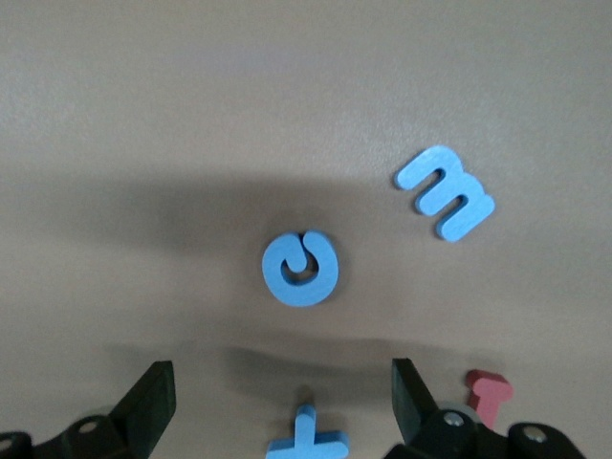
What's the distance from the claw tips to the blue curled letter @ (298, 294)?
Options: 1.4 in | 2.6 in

1.4 in

